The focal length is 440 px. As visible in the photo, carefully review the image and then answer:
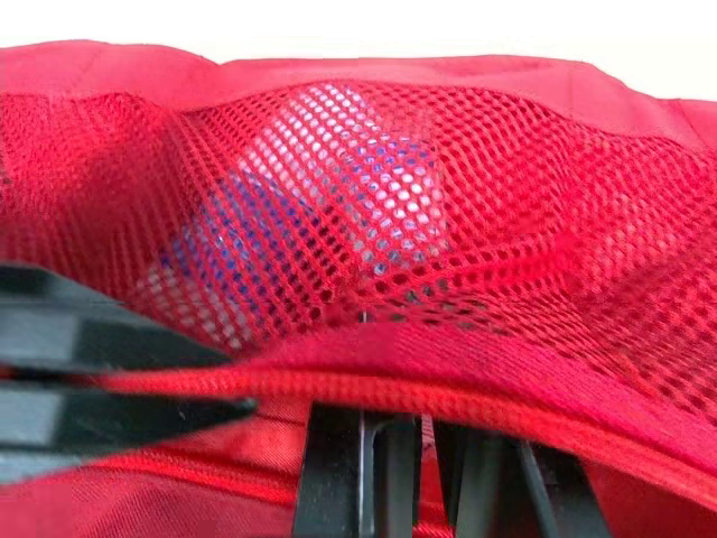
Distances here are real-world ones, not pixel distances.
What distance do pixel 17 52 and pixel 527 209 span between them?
7.30 inches

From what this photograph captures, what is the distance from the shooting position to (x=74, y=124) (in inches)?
5.54

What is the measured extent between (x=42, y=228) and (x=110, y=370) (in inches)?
3.14

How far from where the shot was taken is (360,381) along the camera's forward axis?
0.06 m

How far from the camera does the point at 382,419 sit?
61 mm

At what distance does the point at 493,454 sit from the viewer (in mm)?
61

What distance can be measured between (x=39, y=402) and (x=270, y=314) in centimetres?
4.1

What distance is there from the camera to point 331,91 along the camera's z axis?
13.5 centimetres

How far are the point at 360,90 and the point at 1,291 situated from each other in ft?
0.35

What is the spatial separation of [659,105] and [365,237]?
4.65 inches

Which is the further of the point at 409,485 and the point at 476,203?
the point at 476,203

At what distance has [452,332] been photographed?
6.7cm

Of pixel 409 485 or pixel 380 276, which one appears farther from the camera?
pixel 380 276

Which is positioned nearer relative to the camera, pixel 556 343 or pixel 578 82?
pixel 556 343

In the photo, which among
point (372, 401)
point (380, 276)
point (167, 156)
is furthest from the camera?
point (167, 156)

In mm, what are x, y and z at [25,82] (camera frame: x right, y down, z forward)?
(-113, -63, 146)

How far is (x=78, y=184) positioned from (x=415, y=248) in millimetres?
105

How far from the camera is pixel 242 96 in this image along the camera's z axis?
147 millimetres

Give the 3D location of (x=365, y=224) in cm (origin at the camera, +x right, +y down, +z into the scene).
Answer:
(0.1, -1.0, 9.6)

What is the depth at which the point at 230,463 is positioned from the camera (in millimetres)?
95

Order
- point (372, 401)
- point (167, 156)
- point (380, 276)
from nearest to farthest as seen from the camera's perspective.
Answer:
point (372, 401) < point (380, 276) < point (167, 156)

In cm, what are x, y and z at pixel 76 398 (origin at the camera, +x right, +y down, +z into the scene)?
(-4.1, 1.9, 6.3)

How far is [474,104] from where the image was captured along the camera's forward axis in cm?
13.0
